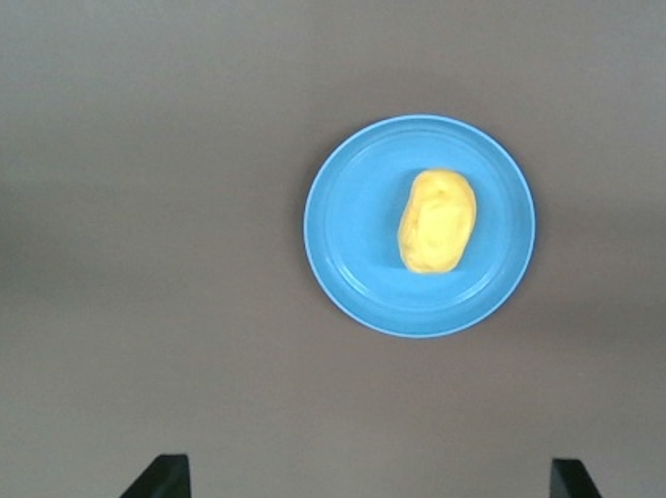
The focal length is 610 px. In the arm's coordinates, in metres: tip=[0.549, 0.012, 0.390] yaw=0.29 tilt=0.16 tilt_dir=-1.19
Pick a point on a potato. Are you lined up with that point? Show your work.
Potato: at (438, 218)
Where the gripper would land: (392, 200)
Gap right in the image ≈ 0.038 m
Gap up in the image ≈ -0.007 m
Image right, in the arm's axes = (cos(yaw), sin(yaw)) = (cos(0.29), sin(0.29)) = (0.958, 0.286)
Image up, in the arm's axes = (-sin(yaw), cos(yaw)) = (-0.286, 0.958)
Move = gap right × image right + gap up × image up = 0.038 × (0.958, 0.286) + (-0.007) × (-0.286, 0.958) = (0.038, 0.004) m
New position = tip + move = (0.549, 0.012) + (0.038, 0.004) = (0.587, 0.016) m
Distance to move = √(0.038² + 0.004²) = 0.038 m
Lined up (within 0.02 m)? 0.038 ≥ 0.02, so no
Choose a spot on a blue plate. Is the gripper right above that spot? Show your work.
Blue plate: at (358, 195)
Where the gripper would land: (392, 200)
Gap right in the image ≈ -0.029 m
Gap up in the image ≈ 0.004 m
Image right, in the arm's axes = (cos(yaw), sin(yaw)) = (cos(0.29), sin(0.29)) = (0.958, 0.286)
Image up, in the arm's axes = (-sin(yaw), cos(yaw)) = (-0.286, 0.958)
Move = gap right × image right + gap up × image up = -0.029 × (0.958, 0.286) + 0.004 × (-0.286, 0.958) = (-0.029, -0.004) m
New position = tip + move = (0.549, 0.012) + (-0.029, -0.004) = (0.520, 0.008) m
Distance to move = √((-0.029)² + (-0.004)²) = 0.029 m
Lined up (within 0.02 m)? 0.029 ≥ 0.02, so no
